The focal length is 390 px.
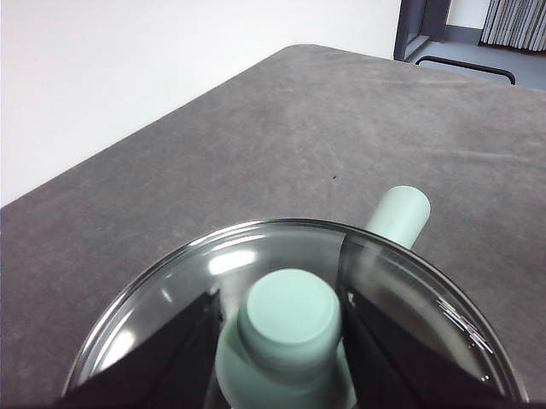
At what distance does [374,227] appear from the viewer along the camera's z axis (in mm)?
232

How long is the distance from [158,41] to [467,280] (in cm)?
47.6

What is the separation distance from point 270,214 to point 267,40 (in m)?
0.442

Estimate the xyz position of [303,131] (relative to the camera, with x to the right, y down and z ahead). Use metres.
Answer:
(0.033, -0.102, 0.539)

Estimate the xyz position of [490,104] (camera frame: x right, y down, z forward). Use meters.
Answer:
(0.316, -0.150, 0.582)

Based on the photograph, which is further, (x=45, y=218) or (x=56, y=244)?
(x=45, y=218)

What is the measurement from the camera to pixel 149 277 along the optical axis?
0.179m

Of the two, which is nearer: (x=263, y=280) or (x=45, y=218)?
(x=263, y=280)

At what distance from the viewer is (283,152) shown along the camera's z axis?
1.646 feet

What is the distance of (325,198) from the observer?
17.00 inches

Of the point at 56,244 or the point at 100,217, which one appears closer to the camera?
the point at 56,244

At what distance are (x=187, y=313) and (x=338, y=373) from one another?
0.049 metres

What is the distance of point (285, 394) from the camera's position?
0.110 m

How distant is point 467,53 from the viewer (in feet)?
8.959

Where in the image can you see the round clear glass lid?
(409, 297)

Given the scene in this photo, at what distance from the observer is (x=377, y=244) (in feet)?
0.616

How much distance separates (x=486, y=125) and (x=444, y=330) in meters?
0.464

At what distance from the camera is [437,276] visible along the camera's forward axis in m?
0.170
